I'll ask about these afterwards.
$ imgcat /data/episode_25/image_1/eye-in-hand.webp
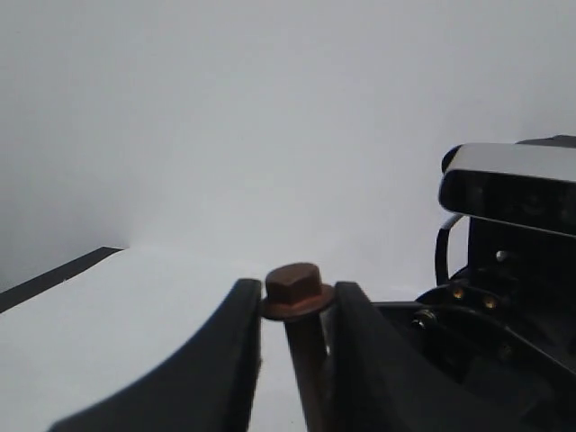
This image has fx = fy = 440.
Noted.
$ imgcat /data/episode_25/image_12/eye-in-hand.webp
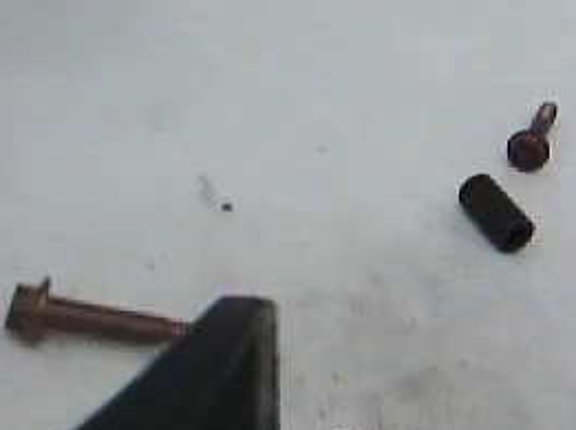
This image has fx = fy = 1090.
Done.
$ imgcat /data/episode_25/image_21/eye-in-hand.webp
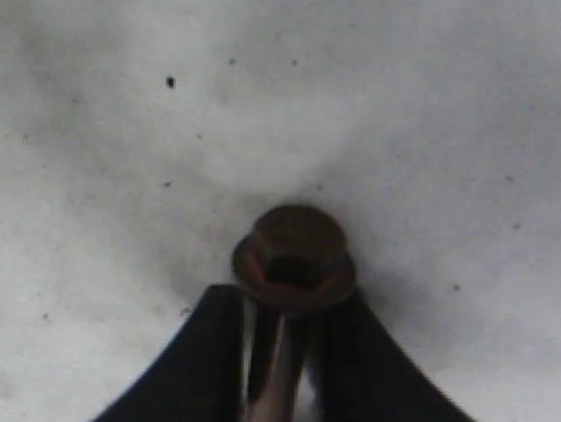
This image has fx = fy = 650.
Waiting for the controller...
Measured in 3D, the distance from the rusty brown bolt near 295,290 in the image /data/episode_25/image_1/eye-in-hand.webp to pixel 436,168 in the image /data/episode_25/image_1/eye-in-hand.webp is 0.54 meters.
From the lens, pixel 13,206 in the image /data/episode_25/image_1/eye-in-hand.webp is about 0.84 meters away.
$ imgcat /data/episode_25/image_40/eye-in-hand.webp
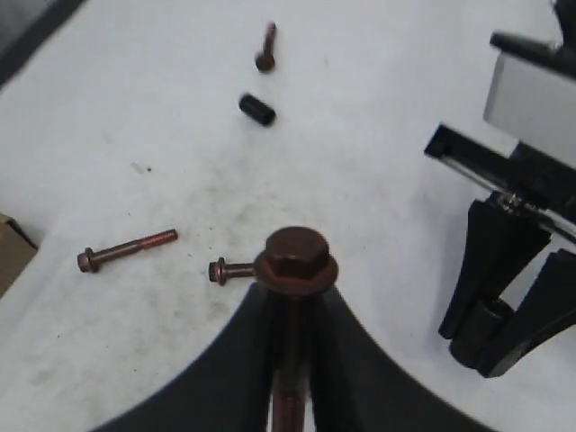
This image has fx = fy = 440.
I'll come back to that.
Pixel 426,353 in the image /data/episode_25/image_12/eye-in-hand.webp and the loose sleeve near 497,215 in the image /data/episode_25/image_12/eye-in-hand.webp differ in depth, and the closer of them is pixel 426,353 in the image /data/episode_25/image_12/eye-in-hand.webp.
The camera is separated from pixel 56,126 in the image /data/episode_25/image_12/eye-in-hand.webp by 0.44 meters.
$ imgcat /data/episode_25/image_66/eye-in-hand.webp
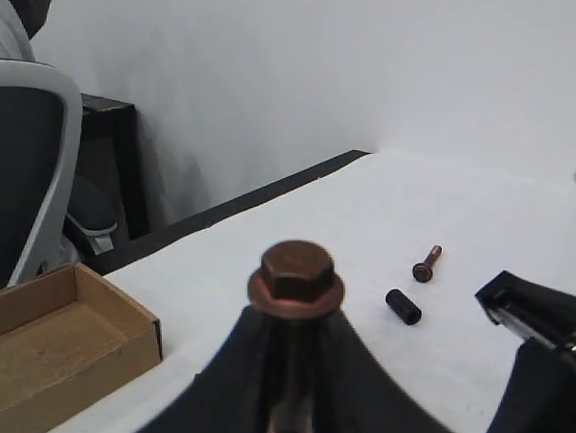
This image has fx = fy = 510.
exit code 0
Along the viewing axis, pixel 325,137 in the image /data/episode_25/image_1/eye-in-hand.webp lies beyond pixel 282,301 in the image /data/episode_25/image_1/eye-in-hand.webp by 0.53 meters.
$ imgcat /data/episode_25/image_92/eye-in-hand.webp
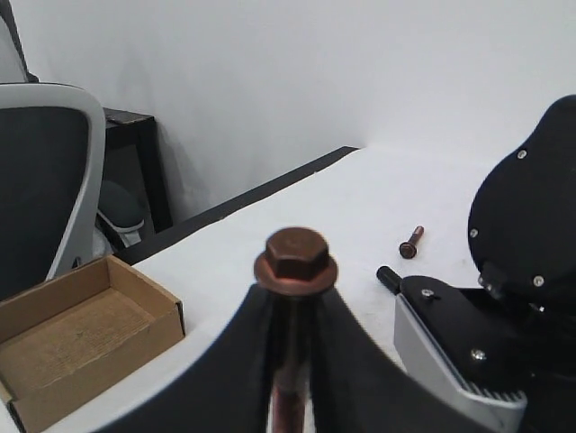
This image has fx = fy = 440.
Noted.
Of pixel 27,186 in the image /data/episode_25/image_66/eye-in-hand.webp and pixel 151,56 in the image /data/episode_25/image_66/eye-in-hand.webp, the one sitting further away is pixel 151,56 in the image /data/episode_25/image_66/eye-in-hand.webp.
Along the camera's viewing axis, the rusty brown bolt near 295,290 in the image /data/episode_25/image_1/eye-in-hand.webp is 0.11 meters out.
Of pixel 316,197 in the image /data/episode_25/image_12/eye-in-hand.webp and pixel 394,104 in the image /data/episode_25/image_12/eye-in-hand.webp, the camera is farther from pixel 394,104 in the image /data/episode_25/image_12/eye-in-hand.webp.
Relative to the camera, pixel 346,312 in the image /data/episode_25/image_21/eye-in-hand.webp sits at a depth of 0.10 meters.
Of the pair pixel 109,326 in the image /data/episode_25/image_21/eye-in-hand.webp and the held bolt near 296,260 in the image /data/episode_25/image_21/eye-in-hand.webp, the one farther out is pixel 109,326 in the image /data/episode_25/image_21/eye-in-hand.webp.
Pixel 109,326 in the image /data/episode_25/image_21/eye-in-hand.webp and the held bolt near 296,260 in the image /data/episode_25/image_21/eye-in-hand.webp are 0.05 meters apart.
